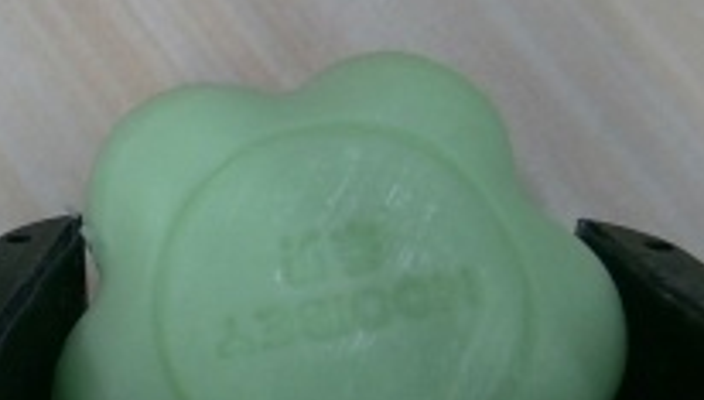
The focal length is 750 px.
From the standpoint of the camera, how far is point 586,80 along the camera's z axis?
0.138 m

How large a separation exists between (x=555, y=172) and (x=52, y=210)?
0.283 ft

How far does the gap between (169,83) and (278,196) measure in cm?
6.5

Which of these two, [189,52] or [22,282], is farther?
[189,52]

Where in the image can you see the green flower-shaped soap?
(340, 333)

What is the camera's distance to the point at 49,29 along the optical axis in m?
0.121

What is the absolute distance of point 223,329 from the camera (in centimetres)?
6.4

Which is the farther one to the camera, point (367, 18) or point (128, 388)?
point (367, 18)

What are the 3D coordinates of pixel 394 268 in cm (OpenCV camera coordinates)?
(0.3, 0.6, 6.6)

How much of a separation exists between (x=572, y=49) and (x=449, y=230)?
0.267ft

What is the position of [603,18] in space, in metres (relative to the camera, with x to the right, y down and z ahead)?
(0.044, -0.032, 0.139)

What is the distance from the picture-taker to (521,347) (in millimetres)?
68

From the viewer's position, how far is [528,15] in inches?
5.37

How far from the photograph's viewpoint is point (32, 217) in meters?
0.118

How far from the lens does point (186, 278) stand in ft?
0.215

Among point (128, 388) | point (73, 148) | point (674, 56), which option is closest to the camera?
point (128, 388)

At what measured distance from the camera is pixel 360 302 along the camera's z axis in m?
0.065

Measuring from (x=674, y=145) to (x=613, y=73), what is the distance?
0.017 m
